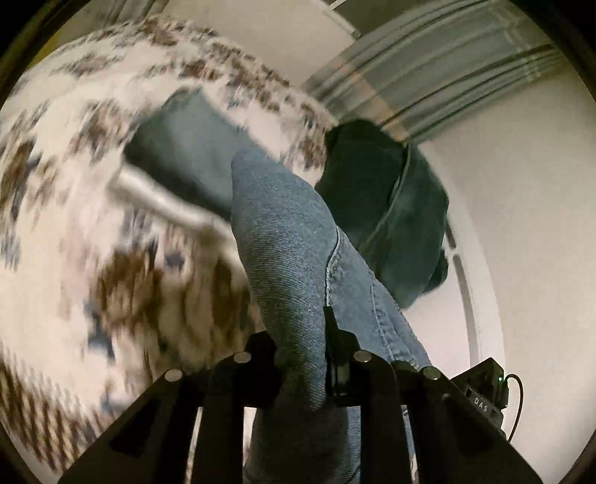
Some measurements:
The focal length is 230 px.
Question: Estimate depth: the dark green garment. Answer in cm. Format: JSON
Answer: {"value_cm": 68.6}

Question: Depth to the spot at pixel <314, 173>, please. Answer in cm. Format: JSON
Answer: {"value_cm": 83.1}

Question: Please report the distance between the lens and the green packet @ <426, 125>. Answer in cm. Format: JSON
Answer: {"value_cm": null}

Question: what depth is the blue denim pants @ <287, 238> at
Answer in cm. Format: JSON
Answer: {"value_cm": 11.9}

